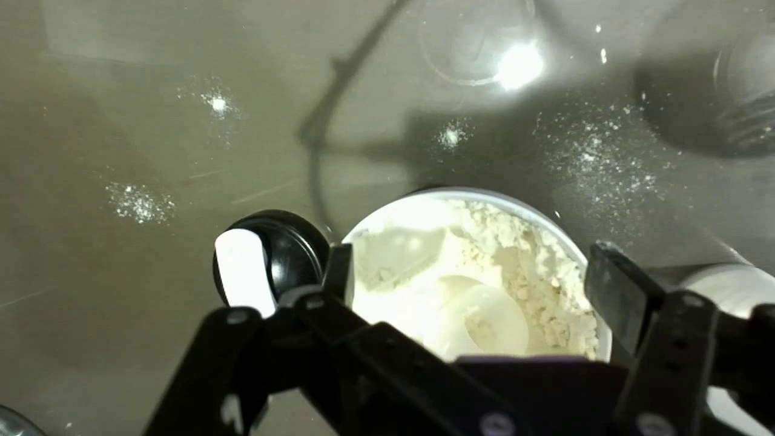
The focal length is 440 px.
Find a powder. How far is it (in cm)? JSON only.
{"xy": [424, 261], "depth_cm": 27.6}
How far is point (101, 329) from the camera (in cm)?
40.8
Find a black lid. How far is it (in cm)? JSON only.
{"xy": [294, 241], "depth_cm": 31.5}
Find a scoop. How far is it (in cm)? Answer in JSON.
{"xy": [480, 323], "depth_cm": 29.1}
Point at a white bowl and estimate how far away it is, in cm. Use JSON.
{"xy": [510, 204], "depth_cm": 22.9}
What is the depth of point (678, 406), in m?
0.072
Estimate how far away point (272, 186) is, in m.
0.332
